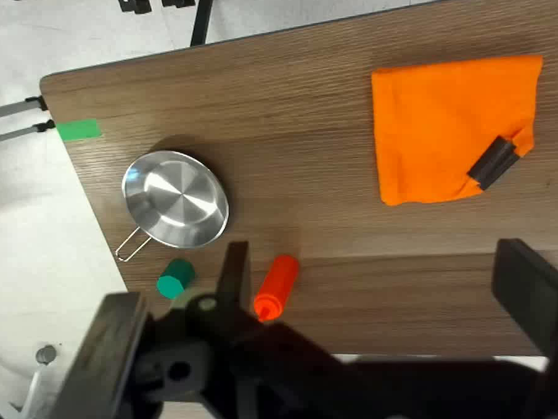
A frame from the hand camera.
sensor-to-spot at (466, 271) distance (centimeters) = 55
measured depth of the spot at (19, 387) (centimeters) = 238
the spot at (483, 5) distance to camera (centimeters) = 41
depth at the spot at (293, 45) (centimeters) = 47
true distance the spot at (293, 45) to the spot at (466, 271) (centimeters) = 34
